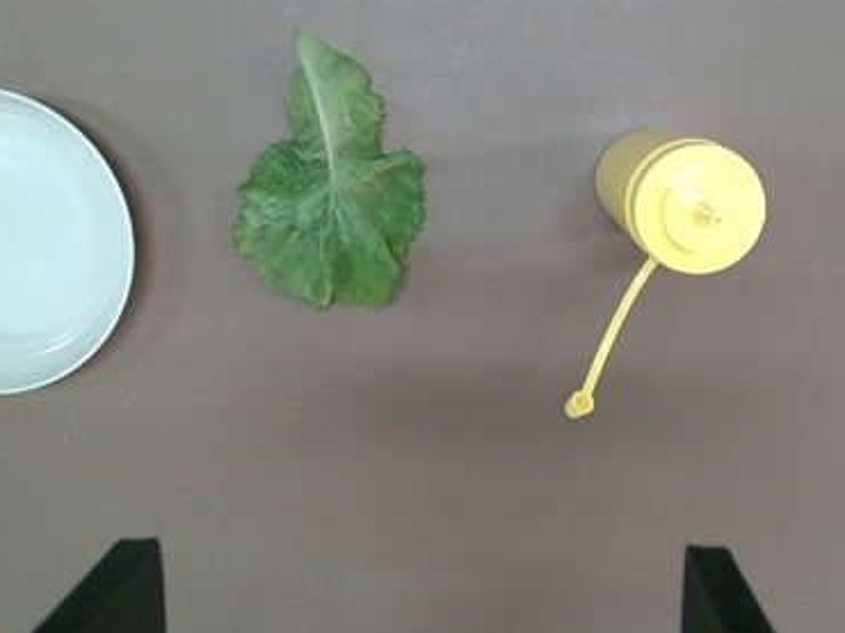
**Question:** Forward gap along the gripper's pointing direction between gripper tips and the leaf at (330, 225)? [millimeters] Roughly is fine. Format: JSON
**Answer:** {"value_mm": 404}

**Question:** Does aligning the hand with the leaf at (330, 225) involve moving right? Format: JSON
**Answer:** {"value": false}

